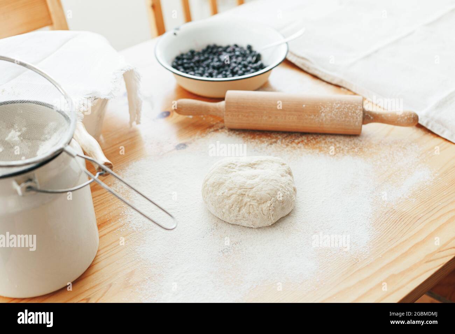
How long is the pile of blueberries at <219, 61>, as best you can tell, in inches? close to 6.7 inches
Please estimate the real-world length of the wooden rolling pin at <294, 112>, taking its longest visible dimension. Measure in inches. It's about 16.5 inches long.
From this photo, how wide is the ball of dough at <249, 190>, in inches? I'd put it at 5.6 inches.
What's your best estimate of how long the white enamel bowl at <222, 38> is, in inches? 10.3 inches, roughly.
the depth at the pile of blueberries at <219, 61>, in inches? 50.1 inches or so.
